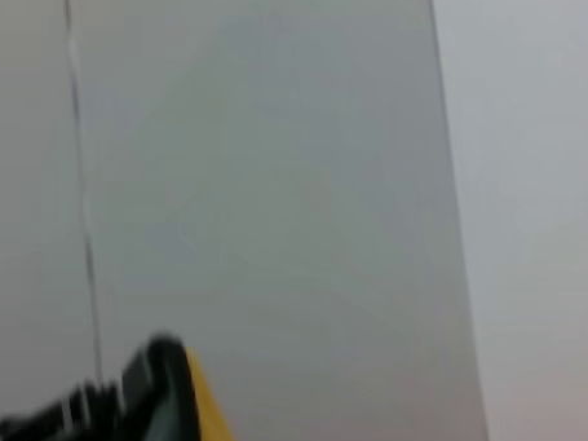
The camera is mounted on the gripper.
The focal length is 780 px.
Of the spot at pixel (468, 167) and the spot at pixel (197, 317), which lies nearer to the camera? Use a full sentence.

Of the spot at pixel (468, 167) and the spot at pixel (197, 317), the one in front from the camera's view is the spot at pixel (197, 317).

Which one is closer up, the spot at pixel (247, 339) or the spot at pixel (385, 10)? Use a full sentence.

Of the spot at pixel (247, 339) and the spot at pixel (385, 10), the shallower in depth is the spot at pixel (247, 339).

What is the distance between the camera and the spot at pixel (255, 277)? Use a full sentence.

The camera depth at the spot at pixel (255, 277) is 74.7 cm.

